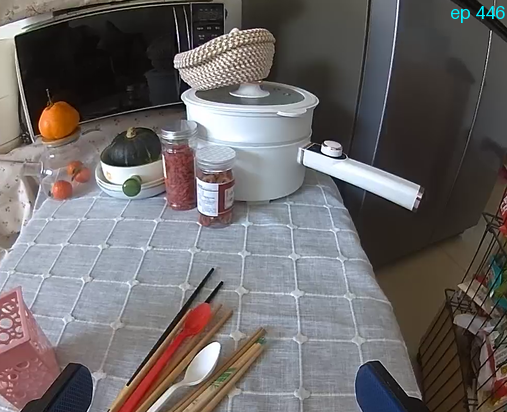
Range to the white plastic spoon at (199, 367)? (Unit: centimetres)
28.6 centimeters
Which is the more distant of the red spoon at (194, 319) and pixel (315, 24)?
Pixel (315, 24)
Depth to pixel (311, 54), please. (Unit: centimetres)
67.3 centimeters
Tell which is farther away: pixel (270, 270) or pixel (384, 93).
Pixel (384, 93)
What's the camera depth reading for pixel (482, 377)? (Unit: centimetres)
33.8 centimeters
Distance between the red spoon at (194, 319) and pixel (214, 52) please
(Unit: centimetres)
38.7 centimeters
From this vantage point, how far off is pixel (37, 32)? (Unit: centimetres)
44.7 centimeters
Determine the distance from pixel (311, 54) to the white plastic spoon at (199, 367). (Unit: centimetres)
67.5 centimeters
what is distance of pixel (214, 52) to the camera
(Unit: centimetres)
45.2 centimeters
